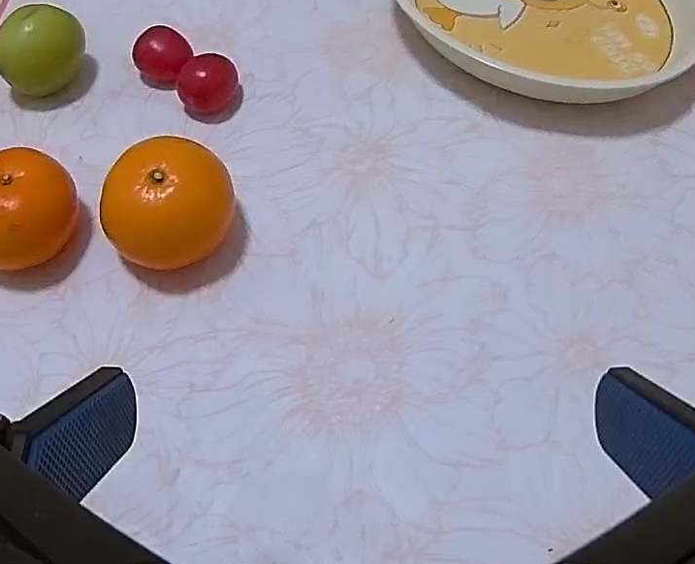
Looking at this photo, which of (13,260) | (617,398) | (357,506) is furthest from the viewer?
(13,260)

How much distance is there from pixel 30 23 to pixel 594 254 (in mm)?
311

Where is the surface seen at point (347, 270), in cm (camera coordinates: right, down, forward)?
(0.0, -0.5, 32.0)

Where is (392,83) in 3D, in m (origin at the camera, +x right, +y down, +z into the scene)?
(0.024, -0.106, 0.378)

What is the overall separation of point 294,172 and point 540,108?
0.14m

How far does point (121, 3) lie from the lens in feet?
1.37

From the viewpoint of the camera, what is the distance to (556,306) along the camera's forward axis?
0.31 m

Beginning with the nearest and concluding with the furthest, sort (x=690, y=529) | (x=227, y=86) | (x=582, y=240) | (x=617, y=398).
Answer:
(x=690, y=529) < (x=617, y=398) < (x=582, y=240) < (x=227, y=86)

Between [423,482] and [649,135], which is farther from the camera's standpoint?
[649,135]

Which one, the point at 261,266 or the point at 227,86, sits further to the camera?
the point at 227,86

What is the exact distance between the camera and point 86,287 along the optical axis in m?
0.32

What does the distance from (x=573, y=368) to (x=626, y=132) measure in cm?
14.5

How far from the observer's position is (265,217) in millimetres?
334

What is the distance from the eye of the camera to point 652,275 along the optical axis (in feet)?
1.04

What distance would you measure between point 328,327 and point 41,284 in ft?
0.44

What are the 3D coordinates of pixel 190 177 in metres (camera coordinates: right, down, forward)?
(-0.065, -0.042, 0.293)

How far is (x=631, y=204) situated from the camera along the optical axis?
337 millimetres

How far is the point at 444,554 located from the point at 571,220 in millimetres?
167

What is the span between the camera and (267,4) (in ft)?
1.35

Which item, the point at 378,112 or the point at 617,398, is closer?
the point at 617,398

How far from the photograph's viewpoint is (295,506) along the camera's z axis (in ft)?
0.87

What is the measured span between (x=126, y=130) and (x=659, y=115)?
0.29 m

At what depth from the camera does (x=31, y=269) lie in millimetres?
318
